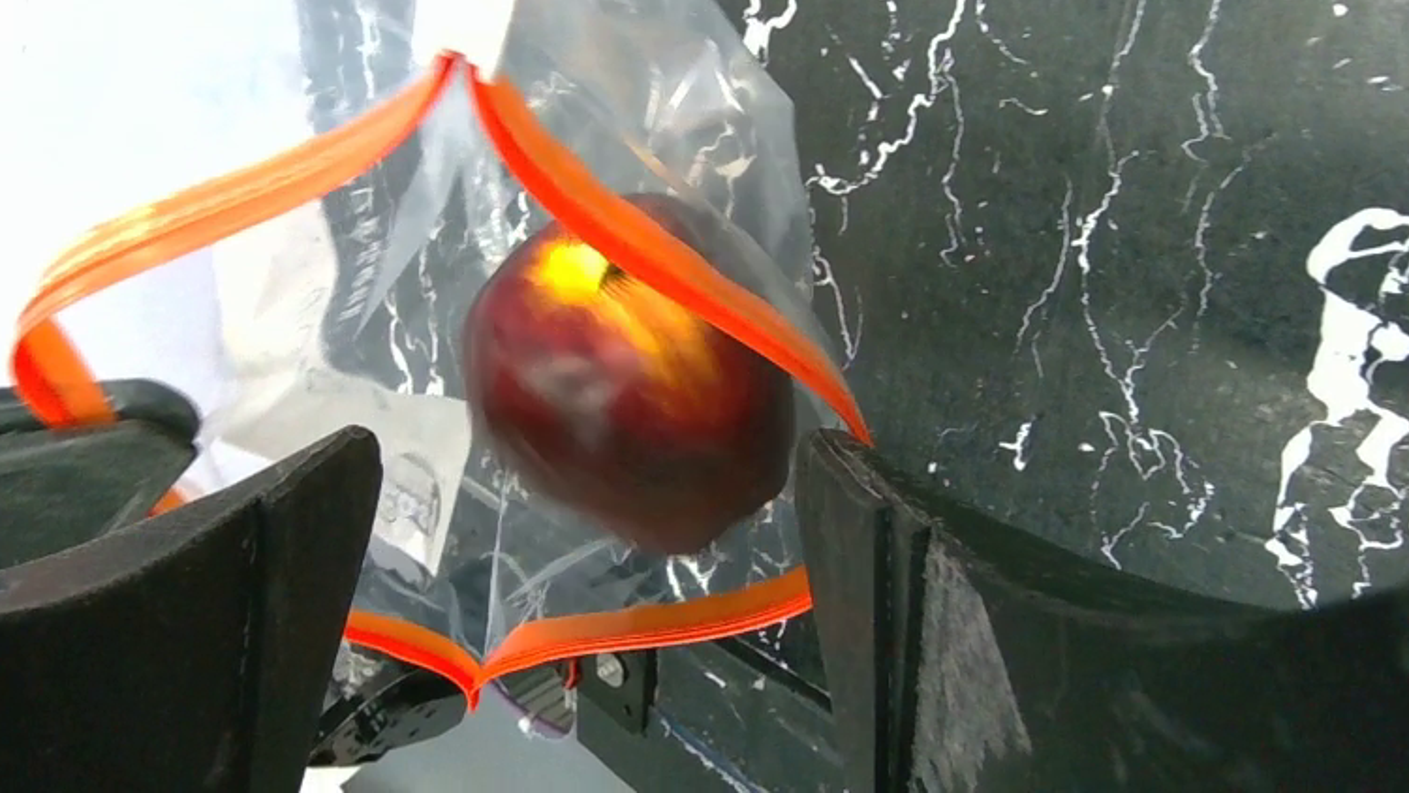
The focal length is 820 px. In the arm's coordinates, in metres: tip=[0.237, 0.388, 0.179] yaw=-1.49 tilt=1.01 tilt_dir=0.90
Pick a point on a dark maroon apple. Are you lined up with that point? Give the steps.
Dark maroon apple: pixel (632, 408)
Where the gripper would land if lowered straight down: (585, 444)
Offset right in the picture ≈ 0.005 m
Offset up in the picture ≈ 0.007 m
Picture right, in the arm's axes = (cos(yaw), sin(yaw)) = (cos(-1.49), sin(-1.49)) = (0.081, -0.997)
Picture up, in the arm's axes = (-sin(yaw), cos(yaw)) = (0.997, 0.081)
Move = offset right × picture right + offset up × picture up = 0.005 × (0.081, -0.997) + 0.007 × (0.997, 0.081) = (0.007, -0.004) m
New position = tip + move = (0.237, 0.388) + (0.007, -0.004) = (0.244, 0.384) m
Distance to move = √(0.007² + (-0.004)²) = 0.008 m
Lined up (within 0.02 m)? 0.008 < 0.02, so yes
